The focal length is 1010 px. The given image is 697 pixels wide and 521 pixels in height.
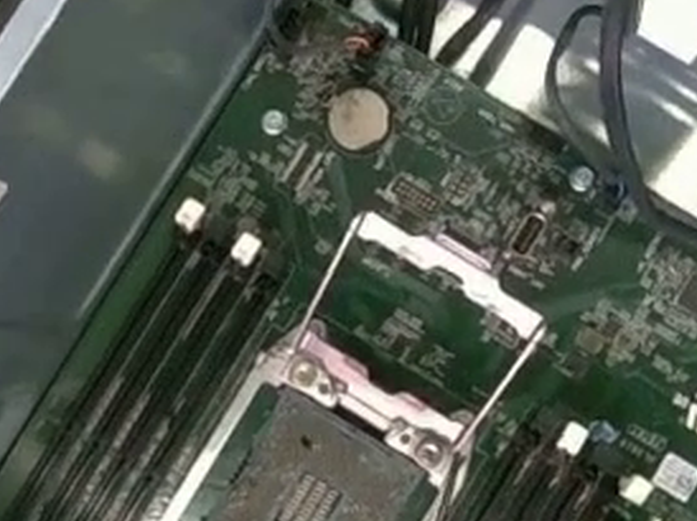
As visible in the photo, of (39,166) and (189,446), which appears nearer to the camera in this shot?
(39,166)

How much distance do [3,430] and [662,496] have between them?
0.208 metres

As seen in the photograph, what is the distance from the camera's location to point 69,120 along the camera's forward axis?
0.236 m

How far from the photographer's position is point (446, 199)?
0.326 m

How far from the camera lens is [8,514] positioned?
0.320 m

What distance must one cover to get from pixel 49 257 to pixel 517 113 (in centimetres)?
15.2

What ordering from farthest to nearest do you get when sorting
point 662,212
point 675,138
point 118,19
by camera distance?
point 675,138, point 662,212, point 118,19

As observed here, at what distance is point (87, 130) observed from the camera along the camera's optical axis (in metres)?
0.250

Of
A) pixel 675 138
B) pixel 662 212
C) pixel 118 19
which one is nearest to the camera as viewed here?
pixel 118 19

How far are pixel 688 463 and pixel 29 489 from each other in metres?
0.208

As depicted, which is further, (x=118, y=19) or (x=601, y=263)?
(x=601, y=263)

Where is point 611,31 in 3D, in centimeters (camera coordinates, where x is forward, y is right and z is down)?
(26.0, 6.8, -5.9)

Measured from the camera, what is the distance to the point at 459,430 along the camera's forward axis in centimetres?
30.8

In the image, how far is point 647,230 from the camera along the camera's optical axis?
0.321 metres

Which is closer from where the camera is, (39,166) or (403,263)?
(39,166)

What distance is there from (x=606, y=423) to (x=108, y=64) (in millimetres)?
182

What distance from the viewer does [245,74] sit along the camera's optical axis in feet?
1.091

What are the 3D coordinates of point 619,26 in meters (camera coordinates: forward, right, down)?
(0.258, 0.070, -0.060)

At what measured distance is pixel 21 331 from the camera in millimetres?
284

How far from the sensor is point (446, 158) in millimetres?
327

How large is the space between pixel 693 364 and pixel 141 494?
0.179 metres

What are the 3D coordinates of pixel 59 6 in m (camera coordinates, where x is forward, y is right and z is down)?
(0.184, -0.052, -0.045)

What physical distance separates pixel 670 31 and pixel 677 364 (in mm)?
118
